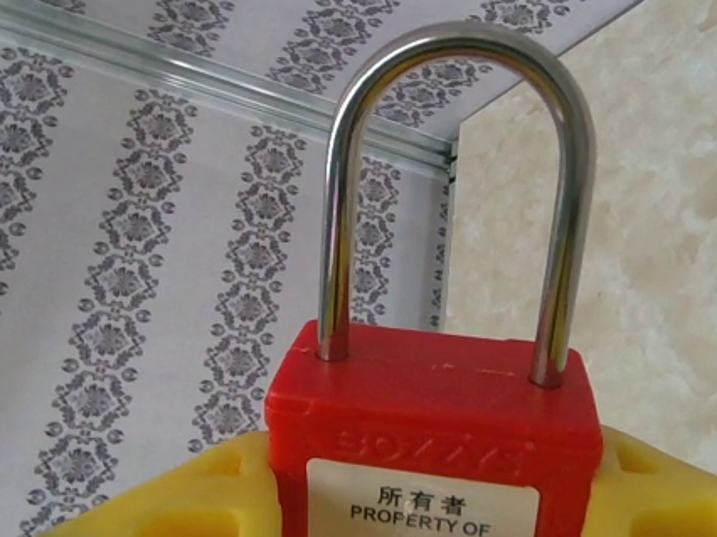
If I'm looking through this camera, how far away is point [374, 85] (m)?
0.072 m.
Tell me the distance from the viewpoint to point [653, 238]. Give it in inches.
19.3 in.
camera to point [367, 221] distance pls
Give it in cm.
82.7 cm.
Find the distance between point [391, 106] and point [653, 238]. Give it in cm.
39.3 cm.
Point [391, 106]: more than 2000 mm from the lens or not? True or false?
False.
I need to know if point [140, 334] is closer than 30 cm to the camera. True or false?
False.
